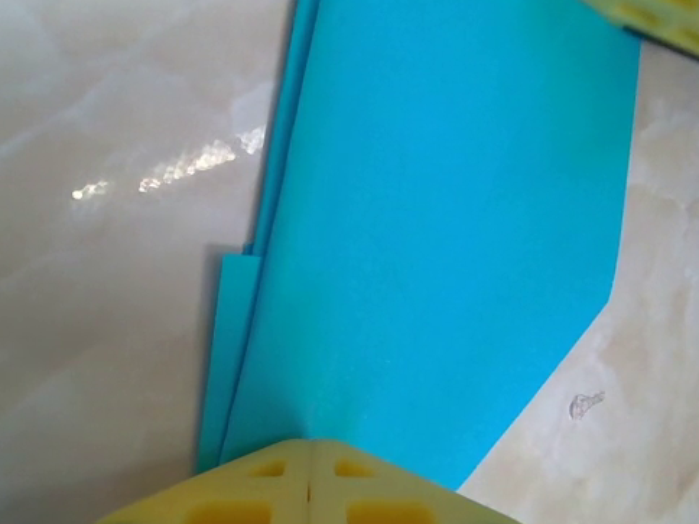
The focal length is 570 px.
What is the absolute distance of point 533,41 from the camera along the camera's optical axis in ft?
0.380

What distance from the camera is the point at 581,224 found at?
0.132m

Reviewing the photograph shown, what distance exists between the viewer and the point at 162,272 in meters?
0.078

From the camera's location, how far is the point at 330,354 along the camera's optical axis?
0.095 meters

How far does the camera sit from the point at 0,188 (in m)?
0.065

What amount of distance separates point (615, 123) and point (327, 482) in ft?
0.355

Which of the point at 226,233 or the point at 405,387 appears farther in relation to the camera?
the point at 405,387

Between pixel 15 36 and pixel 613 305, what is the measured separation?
0.137 meters

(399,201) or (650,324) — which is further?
(650,324)

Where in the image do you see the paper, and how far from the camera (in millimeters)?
(446,199), 107 millimeters

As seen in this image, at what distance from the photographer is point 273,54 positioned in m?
0.085

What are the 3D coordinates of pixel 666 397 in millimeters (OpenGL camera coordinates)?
(88, -38, -165)

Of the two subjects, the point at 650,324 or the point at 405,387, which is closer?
the point at 405,387

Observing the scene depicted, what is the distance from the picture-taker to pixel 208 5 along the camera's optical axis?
7.8 centimetres

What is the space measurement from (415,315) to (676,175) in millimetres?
96

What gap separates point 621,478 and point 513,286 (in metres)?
0.073

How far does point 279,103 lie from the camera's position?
86 mm

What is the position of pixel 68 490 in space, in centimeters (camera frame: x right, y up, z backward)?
(-3.8, -3.1, -7.3)
